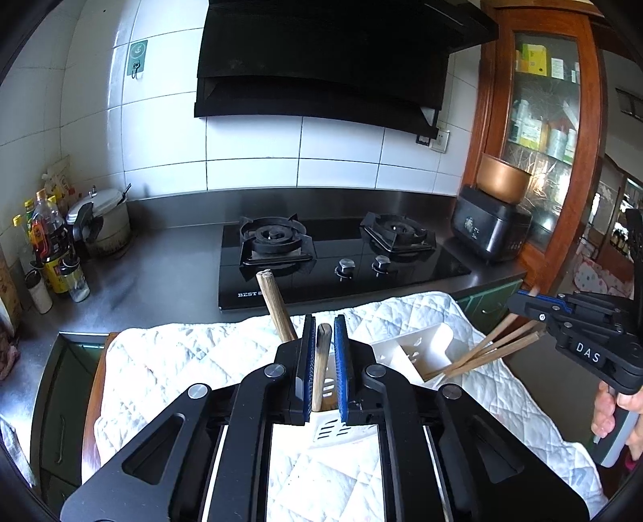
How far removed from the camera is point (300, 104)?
2.182 feet

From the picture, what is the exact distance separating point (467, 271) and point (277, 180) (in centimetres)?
72.2

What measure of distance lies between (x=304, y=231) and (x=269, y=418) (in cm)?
65.0

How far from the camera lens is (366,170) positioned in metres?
0.929

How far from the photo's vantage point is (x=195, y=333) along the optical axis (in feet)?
1.243

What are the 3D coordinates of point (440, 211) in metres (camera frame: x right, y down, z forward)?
(0.570, -0.238, 1.113)

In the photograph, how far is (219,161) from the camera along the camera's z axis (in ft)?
2.426

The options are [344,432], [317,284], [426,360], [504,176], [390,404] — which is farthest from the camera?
[504,176]

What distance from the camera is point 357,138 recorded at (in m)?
0.846

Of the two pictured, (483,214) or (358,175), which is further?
(358,175)

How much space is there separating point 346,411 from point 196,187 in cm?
88.1

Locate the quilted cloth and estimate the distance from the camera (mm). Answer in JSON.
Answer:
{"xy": [181, 361], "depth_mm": 327}

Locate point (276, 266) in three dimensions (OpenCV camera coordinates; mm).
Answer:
(-123, 18, 631)

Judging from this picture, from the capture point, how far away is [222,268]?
58.9 cm

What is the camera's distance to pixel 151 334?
1.166ft

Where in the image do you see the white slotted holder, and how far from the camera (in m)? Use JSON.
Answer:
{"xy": [405, 349], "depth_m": 0.272}

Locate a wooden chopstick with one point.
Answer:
(320, 370)

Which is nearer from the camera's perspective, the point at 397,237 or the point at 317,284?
the point at 317,284

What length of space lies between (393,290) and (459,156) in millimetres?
871

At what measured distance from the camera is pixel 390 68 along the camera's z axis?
25.16 inches
